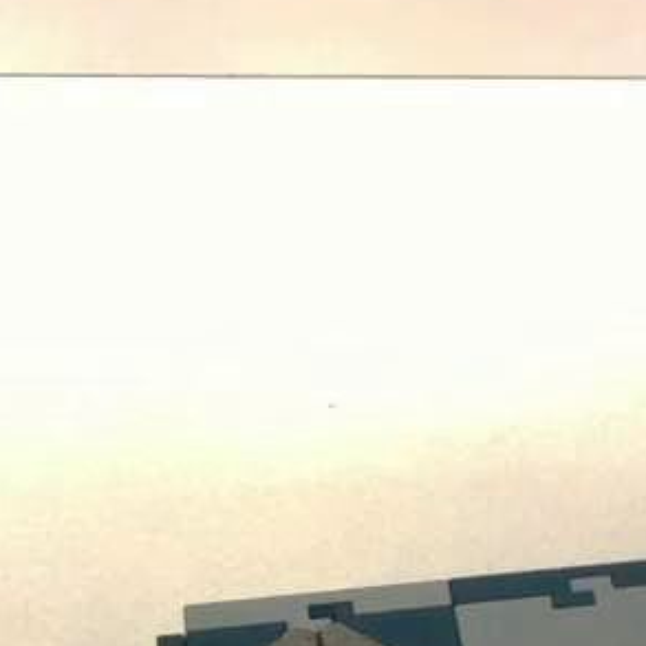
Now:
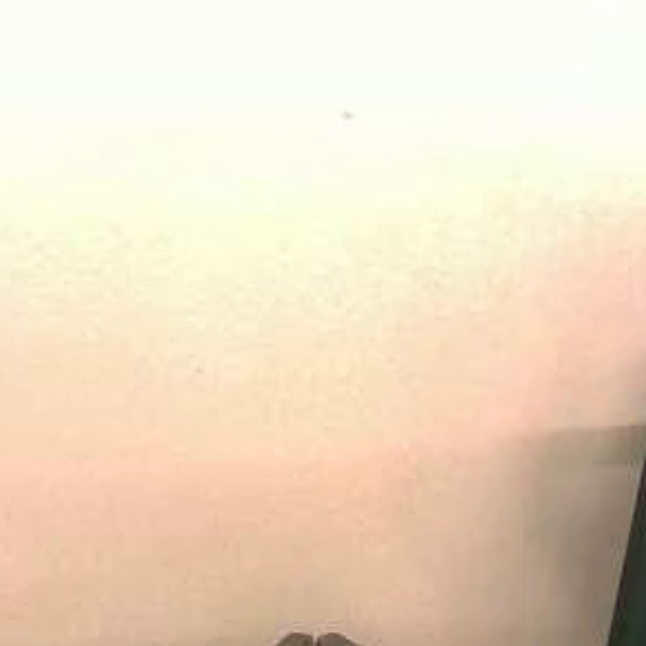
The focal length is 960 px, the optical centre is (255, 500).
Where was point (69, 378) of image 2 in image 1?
[58, 644]
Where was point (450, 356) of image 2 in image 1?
hidden
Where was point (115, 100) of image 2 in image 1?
[120, 392]
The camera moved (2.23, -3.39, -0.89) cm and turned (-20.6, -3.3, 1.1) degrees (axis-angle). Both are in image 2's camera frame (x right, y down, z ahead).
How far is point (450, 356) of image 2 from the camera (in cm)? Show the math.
Same point in image 1: hidden, so can't triangulate
Estimated depth: about 43.9 cm
